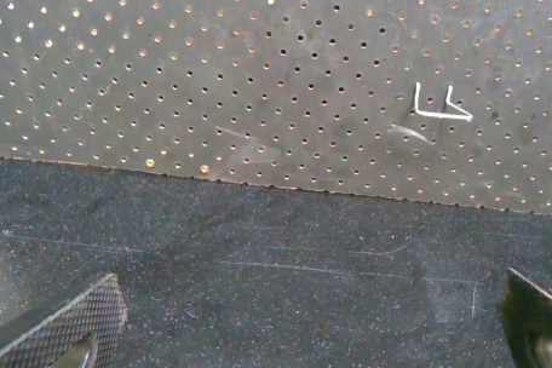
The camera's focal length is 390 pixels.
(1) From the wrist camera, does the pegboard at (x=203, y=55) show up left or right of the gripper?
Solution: I'm going with left.
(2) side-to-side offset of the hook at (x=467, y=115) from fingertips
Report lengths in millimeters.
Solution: Maybe 118 millimeters to the right.
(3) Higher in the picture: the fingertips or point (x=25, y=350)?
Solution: In the picture, the fingertips appear higher than point (x=25, y=350).
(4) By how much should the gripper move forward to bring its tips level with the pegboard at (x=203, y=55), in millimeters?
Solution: 249 millimeters.
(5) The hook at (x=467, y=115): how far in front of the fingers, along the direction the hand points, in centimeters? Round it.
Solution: Approx. 23 centimeters.
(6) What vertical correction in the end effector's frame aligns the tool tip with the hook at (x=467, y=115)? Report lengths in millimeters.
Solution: Shift 40 millimeters down.
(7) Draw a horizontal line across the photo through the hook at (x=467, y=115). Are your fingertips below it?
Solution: Yes.
